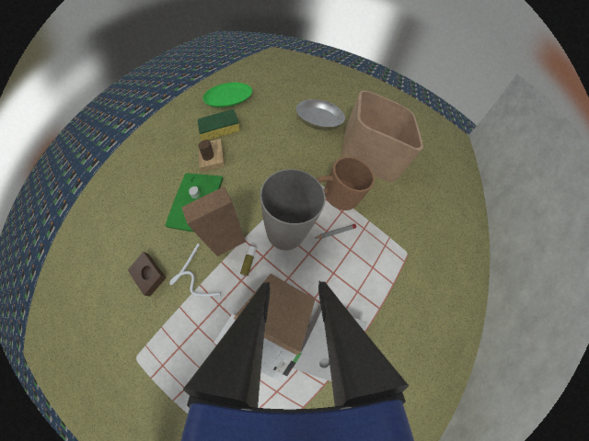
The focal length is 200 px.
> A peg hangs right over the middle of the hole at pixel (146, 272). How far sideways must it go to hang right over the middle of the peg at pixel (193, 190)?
18.0 centimetres
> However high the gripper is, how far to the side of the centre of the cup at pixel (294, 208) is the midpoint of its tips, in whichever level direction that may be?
11.6 centimetres
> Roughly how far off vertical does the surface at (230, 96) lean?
90 deg
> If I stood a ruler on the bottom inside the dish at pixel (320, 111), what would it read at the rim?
2.2 centimetres
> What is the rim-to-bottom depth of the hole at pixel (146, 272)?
0.9 centimetres
